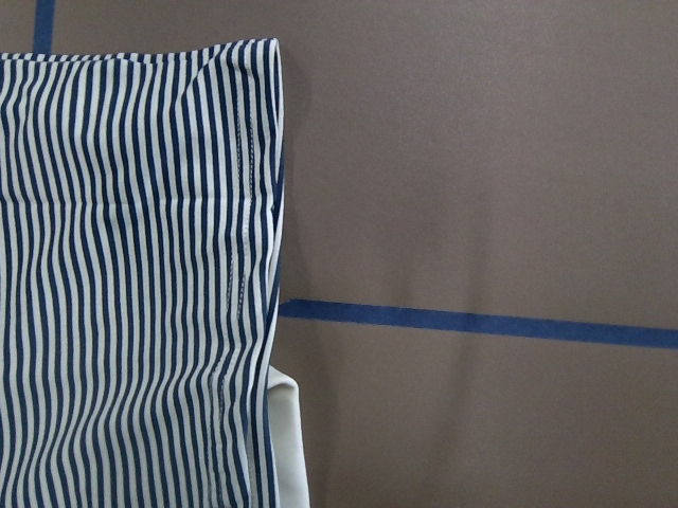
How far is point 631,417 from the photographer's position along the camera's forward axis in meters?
0.243

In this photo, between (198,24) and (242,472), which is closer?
(242,472)

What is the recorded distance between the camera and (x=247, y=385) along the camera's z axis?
22.9 centimetres

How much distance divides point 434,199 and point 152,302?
150mm

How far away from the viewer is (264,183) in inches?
9.46

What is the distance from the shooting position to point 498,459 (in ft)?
0.798

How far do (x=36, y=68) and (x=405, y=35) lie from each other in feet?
0.615

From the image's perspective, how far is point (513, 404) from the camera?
0.800ft

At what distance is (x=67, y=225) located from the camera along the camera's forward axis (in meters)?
0.242

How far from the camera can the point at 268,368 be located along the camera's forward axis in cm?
23.3

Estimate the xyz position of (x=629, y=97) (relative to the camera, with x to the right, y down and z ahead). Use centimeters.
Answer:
(14.7, -7.8, 24.7)

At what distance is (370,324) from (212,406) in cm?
8.5

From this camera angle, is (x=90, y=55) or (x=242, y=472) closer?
(x=242, y=472)

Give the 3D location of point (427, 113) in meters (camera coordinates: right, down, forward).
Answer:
(0.044, -0.071, 0.249)

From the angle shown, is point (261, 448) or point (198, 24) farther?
point (198, 24)

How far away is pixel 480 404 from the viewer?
9.61 inches

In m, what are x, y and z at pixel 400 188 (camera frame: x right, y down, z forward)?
(0.031, -0.032, 0.248)

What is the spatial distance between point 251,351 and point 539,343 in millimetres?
142

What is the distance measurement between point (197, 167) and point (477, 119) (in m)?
0.142

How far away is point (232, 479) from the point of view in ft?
0.755

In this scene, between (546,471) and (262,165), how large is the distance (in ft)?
0.678
